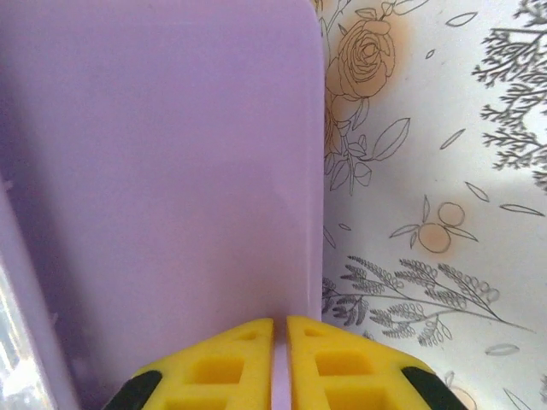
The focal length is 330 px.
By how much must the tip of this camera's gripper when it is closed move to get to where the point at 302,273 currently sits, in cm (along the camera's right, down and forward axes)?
(0.6, -1.6, 0.2)

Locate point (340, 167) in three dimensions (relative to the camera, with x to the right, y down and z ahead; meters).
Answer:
(0.027, -0.016, 0.141)

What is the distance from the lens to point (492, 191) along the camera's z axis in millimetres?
92

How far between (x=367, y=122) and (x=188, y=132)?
0.072 m

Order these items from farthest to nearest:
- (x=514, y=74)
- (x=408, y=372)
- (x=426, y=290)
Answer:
(x=426, y=290) > (x=514, y=74) > (x=408, y=372)

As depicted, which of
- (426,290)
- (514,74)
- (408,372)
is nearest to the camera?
(408,372)

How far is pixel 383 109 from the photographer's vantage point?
11.6cm

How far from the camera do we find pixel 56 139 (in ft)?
0.246

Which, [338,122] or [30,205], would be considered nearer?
[30,205]

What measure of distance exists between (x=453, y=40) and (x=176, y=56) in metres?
0.074

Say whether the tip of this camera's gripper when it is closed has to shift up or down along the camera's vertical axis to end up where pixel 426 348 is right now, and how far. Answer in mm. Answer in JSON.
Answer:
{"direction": "down", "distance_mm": 19}

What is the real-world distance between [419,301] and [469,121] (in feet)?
0.220

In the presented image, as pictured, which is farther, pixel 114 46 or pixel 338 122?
pixel 338 122

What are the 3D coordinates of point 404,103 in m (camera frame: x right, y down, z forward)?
(0.042, -0.033, 0.109)

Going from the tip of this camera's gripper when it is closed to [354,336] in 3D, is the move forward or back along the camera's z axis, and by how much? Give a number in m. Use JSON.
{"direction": "back", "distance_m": 0.017}

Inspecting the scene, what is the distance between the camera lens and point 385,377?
0.195ft

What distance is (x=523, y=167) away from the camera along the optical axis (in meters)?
0.085

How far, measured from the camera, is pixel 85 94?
73 mm

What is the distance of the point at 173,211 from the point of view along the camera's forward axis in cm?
8.4

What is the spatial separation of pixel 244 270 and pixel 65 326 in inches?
2.06

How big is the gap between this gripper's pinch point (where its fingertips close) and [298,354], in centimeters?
2.6

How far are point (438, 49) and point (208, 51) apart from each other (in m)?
0.066

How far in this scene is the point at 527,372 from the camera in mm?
96

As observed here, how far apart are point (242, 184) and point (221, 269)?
24 mm

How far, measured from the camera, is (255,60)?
0.255 ft

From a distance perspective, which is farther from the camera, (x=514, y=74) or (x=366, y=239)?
(x=366, y=239)

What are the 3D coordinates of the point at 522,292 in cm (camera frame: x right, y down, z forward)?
(6.9, 2.5, 9.2)
